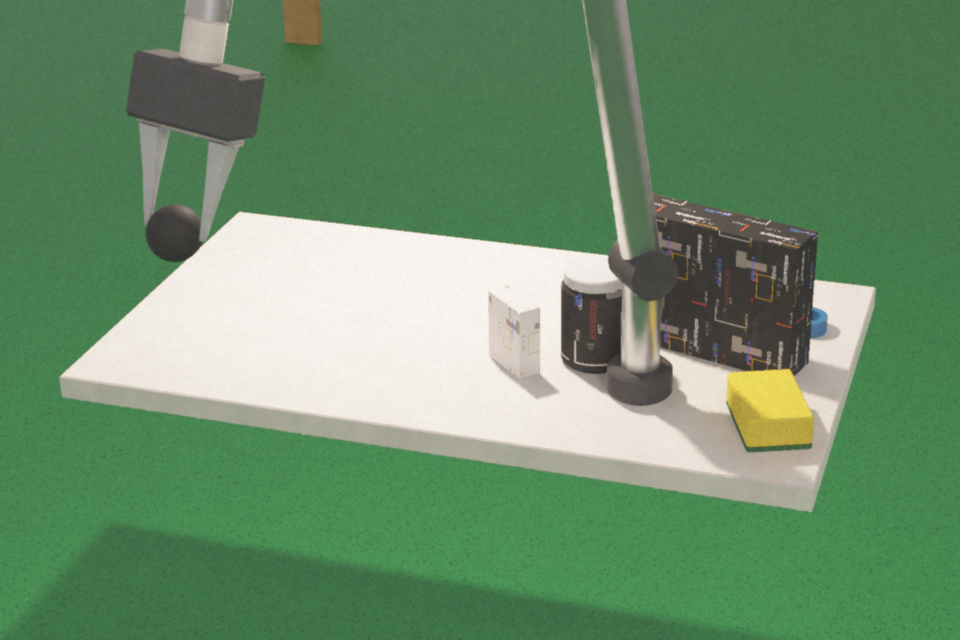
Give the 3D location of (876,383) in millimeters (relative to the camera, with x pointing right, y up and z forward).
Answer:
(736, -118, 3478)

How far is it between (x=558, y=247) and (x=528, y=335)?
6.302 feet

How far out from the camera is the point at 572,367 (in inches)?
85.26

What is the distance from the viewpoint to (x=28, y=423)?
11.133 ft

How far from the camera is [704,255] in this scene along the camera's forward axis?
2.13 meters

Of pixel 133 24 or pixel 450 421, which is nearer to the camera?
pixel 450 421

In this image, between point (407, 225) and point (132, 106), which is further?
point (407, 225)

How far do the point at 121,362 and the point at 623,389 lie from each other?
59.5 cm

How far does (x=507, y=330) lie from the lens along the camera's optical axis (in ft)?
7.06

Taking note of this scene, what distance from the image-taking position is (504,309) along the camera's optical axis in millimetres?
2145

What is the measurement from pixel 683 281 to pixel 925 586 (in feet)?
3.19

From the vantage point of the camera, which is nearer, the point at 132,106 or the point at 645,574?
the point at 132,106

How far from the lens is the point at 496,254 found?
8.083 ft

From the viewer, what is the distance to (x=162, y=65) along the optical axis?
177.5 centimetres

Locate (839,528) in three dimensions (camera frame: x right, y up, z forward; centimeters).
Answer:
(58.4, -33.9, 304.3)

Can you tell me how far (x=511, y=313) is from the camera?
2132 mm

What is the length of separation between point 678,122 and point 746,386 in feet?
8.96

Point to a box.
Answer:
[737, 287]

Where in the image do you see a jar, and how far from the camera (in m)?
[590,315], 2.124 m
